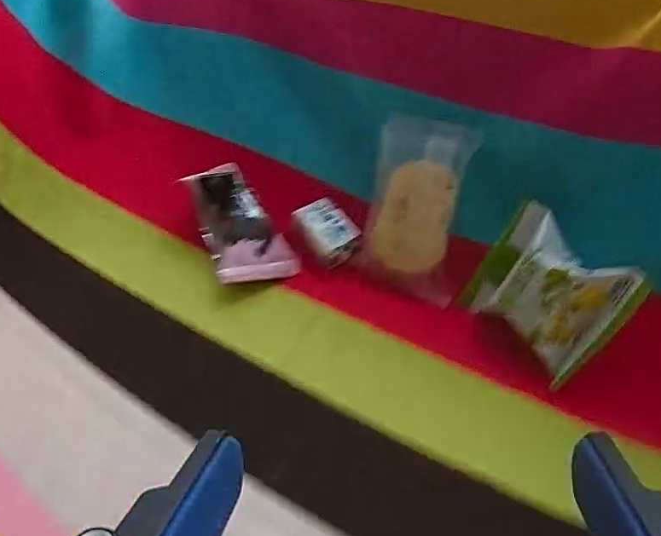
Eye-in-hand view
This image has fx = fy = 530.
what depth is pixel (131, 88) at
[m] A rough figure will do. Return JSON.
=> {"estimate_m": 0.34}
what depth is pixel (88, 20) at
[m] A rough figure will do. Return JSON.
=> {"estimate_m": 0.34}
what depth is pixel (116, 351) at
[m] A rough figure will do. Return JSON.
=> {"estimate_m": 0.22}
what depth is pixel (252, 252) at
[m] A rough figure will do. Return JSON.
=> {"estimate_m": 0.25}
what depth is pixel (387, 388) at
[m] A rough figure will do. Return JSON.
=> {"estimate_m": 0.20}
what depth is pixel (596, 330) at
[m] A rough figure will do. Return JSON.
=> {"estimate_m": 0.18}
